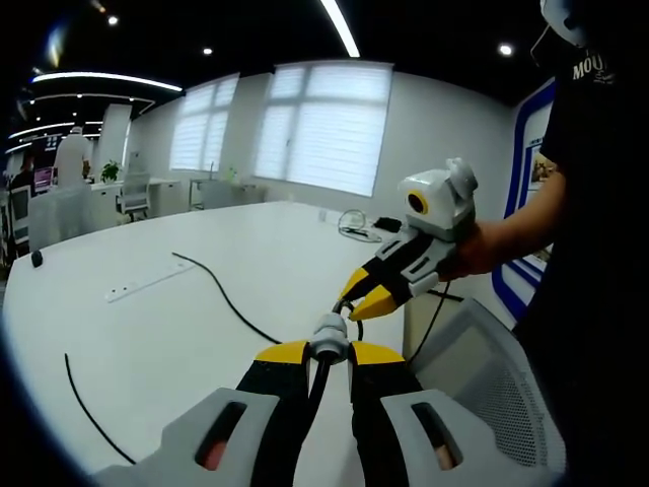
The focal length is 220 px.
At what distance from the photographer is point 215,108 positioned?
2.942 meters

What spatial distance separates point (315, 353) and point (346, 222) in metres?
1.465

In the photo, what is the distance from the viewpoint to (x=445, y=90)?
175.7 centimetres

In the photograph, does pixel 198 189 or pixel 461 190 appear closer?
pixel 461 190

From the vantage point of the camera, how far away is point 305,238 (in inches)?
39.94

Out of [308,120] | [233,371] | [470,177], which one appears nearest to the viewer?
[470,177]

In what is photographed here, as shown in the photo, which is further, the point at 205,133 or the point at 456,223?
the point at 205,133

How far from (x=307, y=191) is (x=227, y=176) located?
1499 millimetres

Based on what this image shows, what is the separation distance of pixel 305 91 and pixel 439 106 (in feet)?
5.763

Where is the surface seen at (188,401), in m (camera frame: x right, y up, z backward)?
(-0.187, -0.208, -0.184)

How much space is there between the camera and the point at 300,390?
6.7 cm

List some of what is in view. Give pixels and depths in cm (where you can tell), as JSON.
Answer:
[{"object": "power strip", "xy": [147, 282], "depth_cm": 39.2}, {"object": "pale cable gland", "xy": [329, 333]}, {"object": "black cable", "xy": [228, 301]}]

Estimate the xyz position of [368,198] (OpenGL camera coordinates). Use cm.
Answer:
(47.3, 55.3, -240.4)

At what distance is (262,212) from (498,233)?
141.8 centimetres

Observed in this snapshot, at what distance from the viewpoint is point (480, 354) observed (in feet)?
0.730

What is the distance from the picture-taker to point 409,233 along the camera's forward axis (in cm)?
25.2

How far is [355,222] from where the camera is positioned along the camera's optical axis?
5.304 feet

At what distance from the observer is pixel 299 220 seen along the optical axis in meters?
1.388
